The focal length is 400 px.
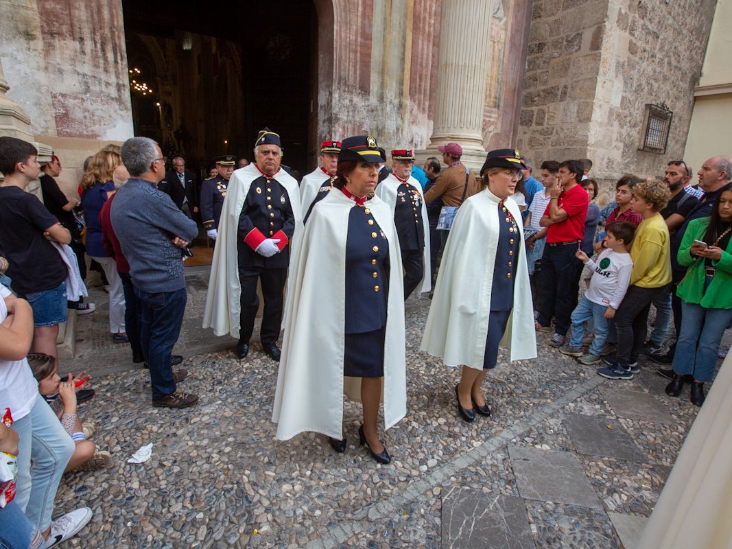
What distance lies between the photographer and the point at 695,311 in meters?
3.55

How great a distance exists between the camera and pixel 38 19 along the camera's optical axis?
211 inches

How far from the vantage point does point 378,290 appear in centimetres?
241

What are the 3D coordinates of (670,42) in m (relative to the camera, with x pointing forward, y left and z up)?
(10.10, -7.92, 6.03)

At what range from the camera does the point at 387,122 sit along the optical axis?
29.4ft

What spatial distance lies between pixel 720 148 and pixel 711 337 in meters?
11.7

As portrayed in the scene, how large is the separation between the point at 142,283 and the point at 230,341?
1.73m

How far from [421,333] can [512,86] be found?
8.23m

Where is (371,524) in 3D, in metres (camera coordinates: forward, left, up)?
(2.19, -0.03, -1.37)

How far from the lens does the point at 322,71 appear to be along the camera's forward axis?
27.4ft

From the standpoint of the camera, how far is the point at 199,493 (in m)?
2.35

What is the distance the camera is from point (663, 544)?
116cm

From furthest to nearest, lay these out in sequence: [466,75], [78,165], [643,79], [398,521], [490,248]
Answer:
[643,79] > [466,75] > [78,165] > [490,248] > [398,521]

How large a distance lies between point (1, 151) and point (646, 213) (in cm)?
525

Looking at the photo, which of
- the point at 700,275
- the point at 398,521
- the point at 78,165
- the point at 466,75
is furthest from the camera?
the point at 466,75

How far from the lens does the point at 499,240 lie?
288cm

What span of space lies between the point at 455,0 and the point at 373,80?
89.5 inches

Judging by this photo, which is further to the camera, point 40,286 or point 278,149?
point 278,149

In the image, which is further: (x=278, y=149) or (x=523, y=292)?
(x=278, y=149)

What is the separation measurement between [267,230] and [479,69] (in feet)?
17.8

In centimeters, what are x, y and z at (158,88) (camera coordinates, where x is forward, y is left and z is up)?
(2266, 1150, 1034)

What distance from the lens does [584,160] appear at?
7817 mm

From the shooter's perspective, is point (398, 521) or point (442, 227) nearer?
point (398, 521)
